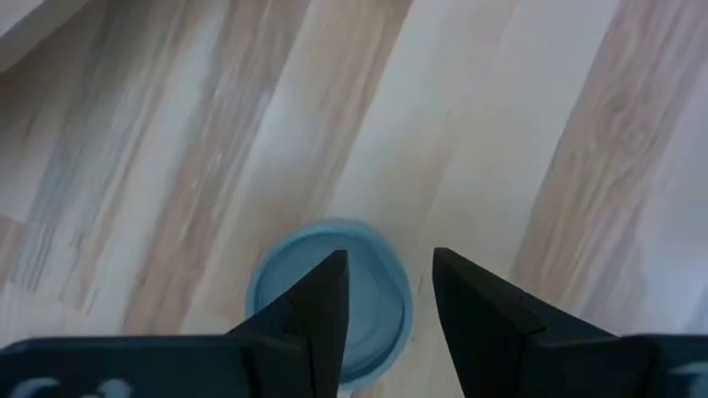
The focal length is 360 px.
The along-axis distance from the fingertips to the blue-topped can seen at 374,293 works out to 5 cm.
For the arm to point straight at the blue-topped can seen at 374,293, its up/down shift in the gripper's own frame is 5 cm down.
